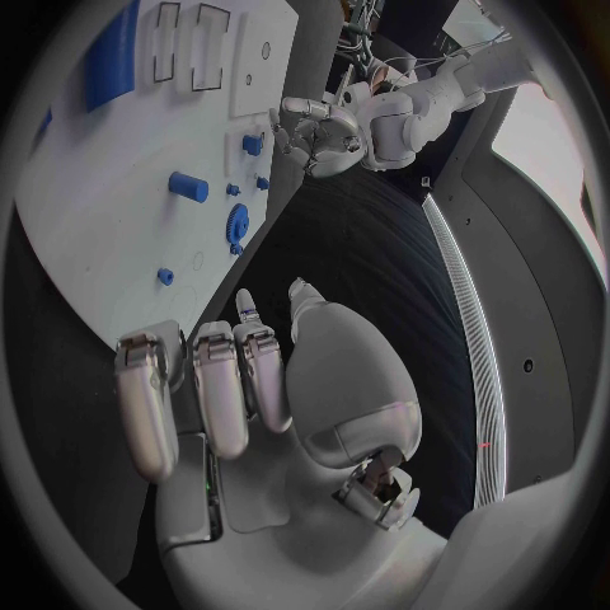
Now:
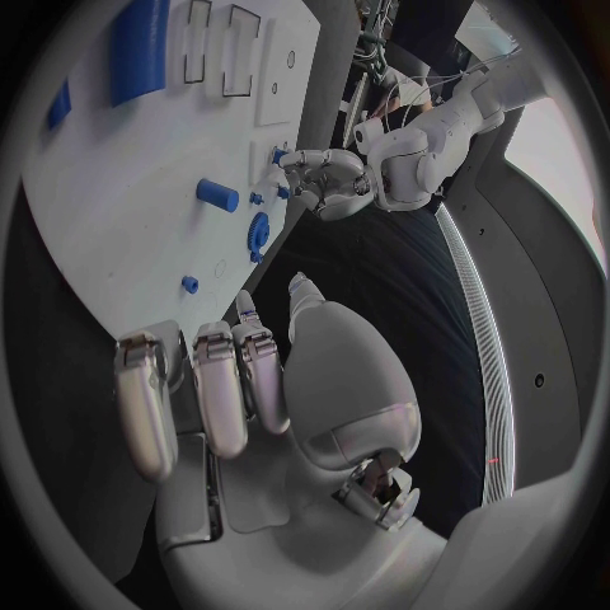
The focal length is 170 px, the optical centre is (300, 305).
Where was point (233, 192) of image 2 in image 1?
[202, 182]
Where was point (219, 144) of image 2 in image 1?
[191, 137]
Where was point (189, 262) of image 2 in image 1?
[164, 254]
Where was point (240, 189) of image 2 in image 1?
[212, 180]
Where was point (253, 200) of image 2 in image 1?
[230, 191]
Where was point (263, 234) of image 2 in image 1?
[242, 225]
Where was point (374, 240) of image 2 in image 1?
[360, 231]
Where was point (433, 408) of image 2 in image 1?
[423, 395]
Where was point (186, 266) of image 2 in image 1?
[160, 258]
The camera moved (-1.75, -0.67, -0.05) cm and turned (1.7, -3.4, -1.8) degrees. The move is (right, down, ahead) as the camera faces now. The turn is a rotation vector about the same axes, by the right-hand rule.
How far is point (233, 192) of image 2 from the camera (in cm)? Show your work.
In image 1: (202, 182)
Lens distortion: too large to triangulate
Estimated depth ≈ 12.1 cm
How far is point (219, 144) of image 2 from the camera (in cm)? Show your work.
In image 1: (191, 137)
Lens distortion: too large to triangulate
Estimated depth ≈ 12.4 cm
